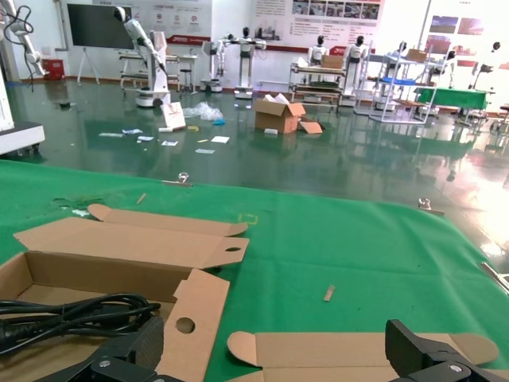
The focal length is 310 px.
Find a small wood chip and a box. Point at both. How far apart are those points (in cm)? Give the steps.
Small wood chip: at (331, 290), depth ≈ 45.7 cm
Box: at (276, 115), depth ≈ 418.4 cm
Offset in the image plane ≈ 119.0 cm
Depth offset = 418.4 − 45.7 = 372.7 cm
Total distance = √(offset in the image plane² + depth offset²) = √(119.0² + 372.7²) = 391.2 cm
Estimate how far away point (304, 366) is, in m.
0.33
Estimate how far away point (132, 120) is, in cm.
438.8
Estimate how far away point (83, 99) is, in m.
5.22
